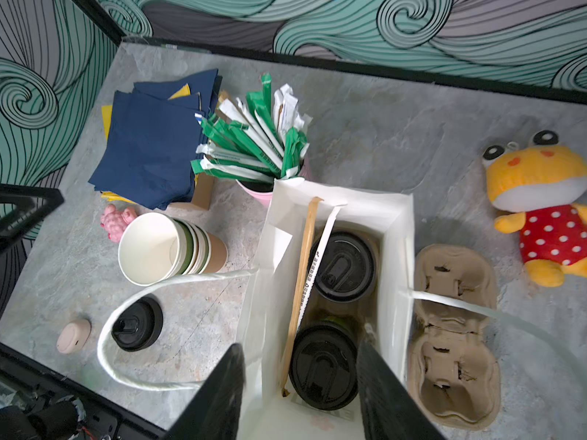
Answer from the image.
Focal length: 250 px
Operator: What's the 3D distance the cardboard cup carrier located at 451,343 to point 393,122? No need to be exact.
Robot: 14 in.
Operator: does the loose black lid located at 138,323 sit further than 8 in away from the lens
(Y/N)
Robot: Y.
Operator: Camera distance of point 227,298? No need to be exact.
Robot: 18 in.
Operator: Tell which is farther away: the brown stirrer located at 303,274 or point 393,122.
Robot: Point 393,122.
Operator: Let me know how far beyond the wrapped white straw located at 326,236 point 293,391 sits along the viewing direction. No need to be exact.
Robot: 2 in.
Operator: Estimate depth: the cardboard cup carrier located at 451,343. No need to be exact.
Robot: 14 in.
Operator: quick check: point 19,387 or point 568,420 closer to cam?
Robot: Point 568,420.
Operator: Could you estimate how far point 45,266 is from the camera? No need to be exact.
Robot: 22 in.
